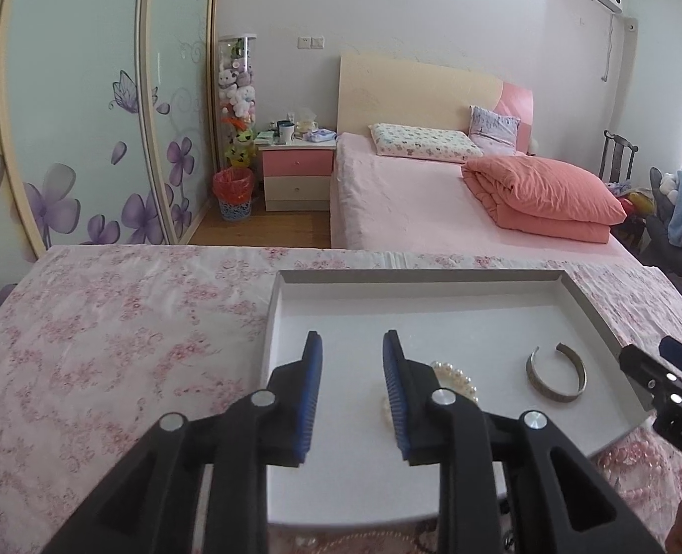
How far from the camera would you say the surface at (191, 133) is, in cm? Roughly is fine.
156

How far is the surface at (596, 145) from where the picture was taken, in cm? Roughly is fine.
198

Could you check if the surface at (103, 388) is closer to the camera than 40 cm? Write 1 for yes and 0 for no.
1

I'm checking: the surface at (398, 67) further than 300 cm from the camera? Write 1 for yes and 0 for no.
0

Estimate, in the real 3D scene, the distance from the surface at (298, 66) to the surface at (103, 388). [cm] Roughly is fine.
211

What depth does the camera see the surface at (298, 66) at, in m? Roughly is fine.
1.68

